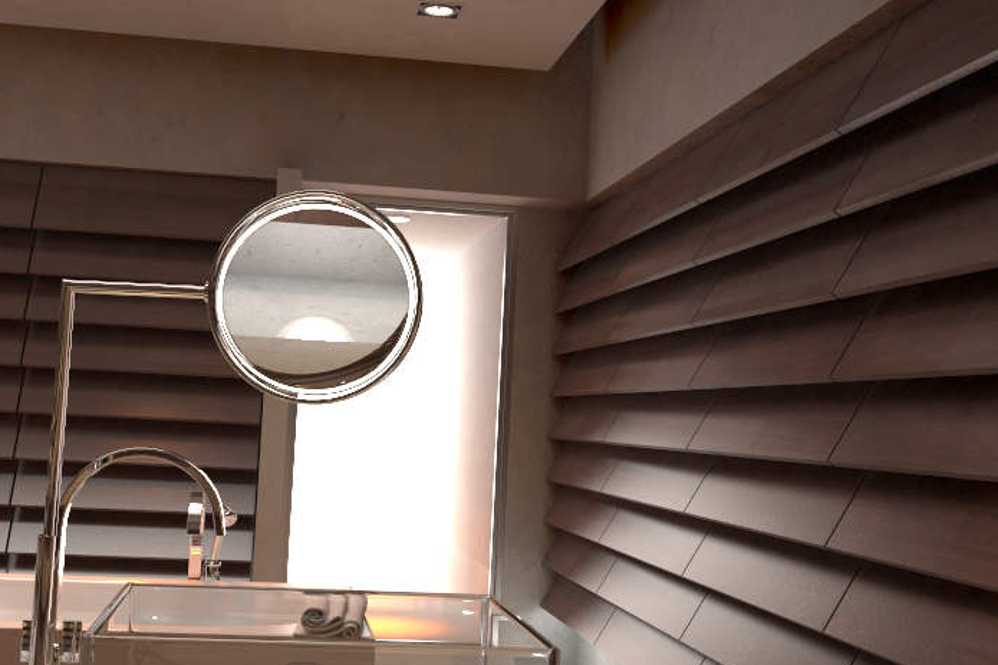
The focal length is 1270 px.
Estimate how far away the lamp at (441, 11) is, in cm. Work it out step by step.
Edge pixels: (417, 8), (460, 12)
Actual size: about 16.1 cm
Size in pixels = sqrt((460 - 417)^2 + (12 - 8)^2) = 43 px
Depth = focal length * actual size / size in pixels = 1270 * 16.1 / 43 = 475.5 cm
